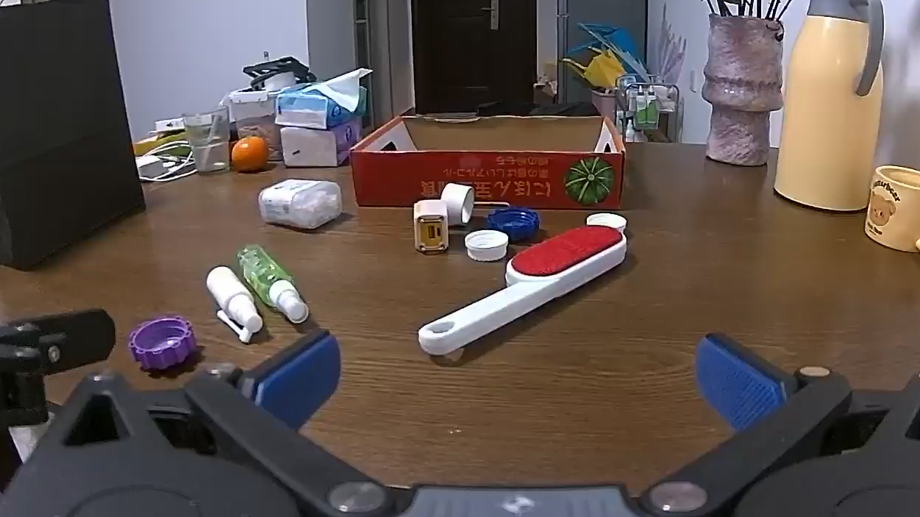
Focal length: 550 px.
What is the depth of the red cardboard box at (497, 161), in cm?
65.5
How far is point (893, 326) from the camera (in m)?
0.380
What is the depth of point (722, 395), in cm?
11.7
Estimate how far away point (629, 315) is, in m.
0.425
